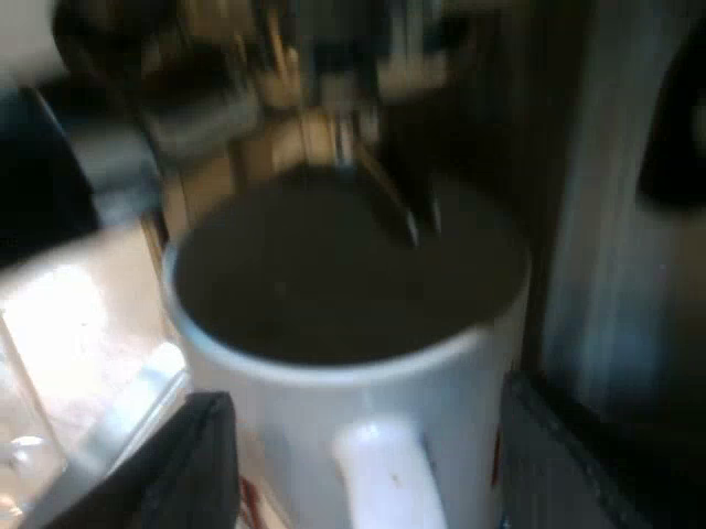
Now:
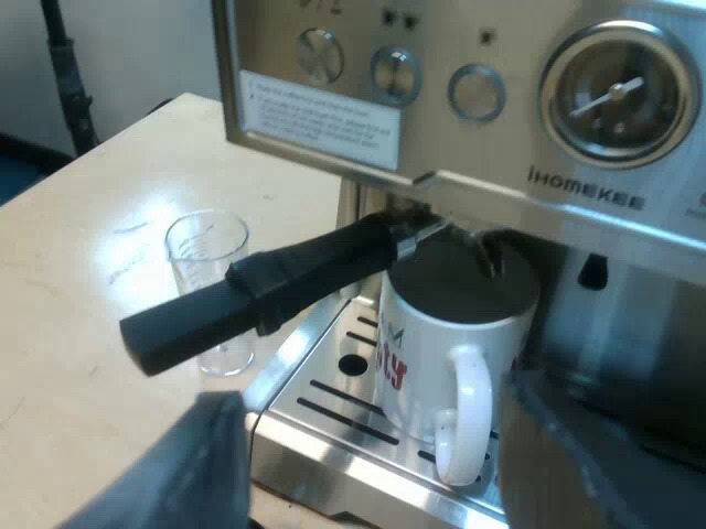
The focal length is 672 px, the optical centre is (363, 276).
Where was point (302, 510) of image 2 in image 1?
out of view
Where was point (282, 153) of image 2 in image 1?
out of view
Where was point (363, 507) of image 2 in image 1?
out of view
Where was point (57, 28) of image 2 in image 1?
out of view
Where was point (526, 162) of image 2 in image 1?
out of view
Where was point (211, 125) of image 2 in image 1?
hidden
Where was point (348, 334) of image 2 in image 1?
hidden
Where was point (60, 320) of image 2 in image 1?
out of view
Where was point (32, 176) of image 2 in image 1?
out of view
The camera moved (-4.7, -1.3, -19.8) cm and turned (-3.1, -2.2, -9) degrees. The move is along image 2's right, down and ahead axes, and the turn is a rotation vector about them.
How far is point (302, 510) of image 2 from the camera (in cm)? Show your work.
Same point in image 1: out of view, so can't triangulate
Estimated depth ~ 40.4 cm
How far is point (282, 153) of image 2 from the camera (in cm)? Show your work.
Same point in image 1: out of view, so can't triangulate
Estimated depth ~ 28.3 cm
